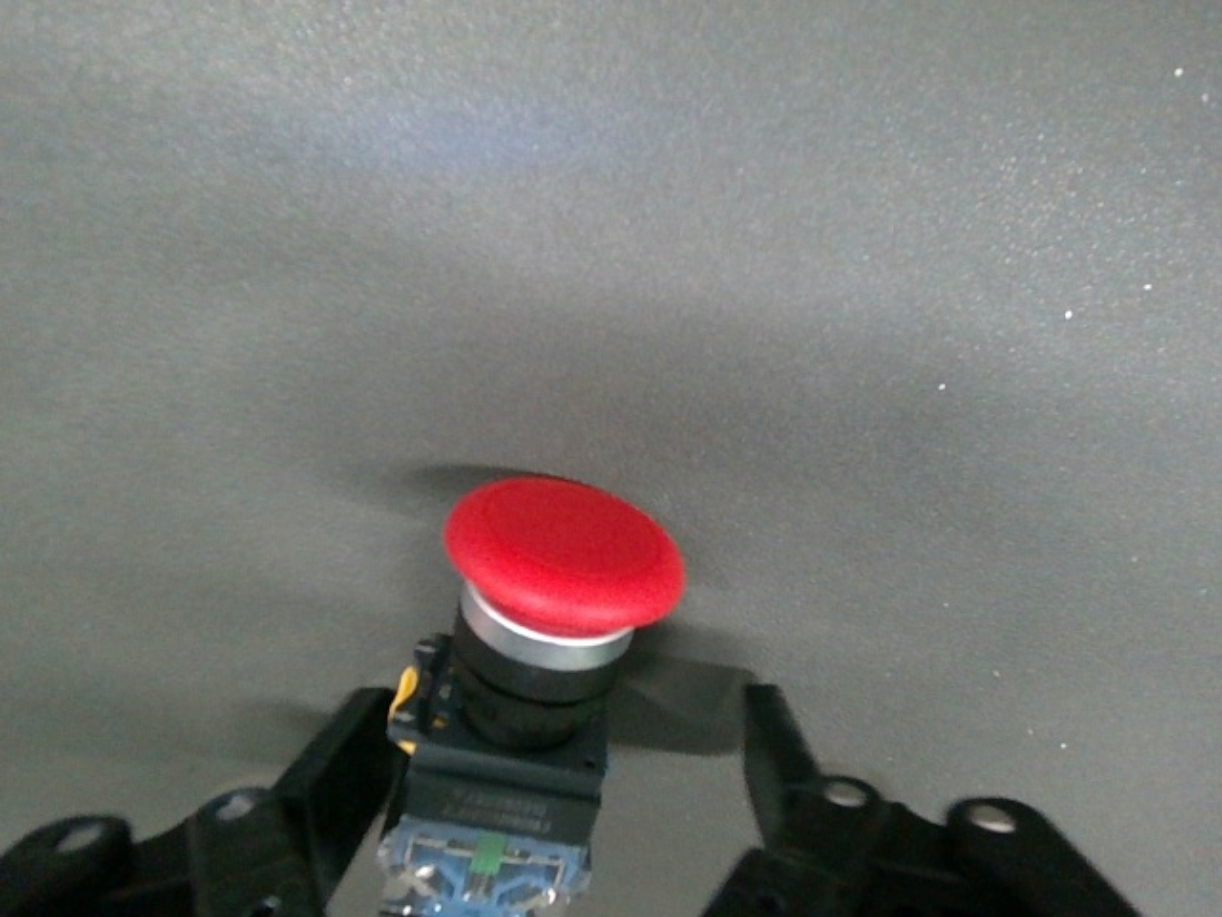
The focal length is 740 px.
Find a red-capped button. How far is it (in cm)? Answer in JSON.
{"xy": [569, 562], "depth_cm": 11.0}
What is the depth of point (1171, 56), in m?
0.12
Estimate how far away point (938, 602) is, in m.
0.15
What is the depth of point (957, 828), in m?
0.10
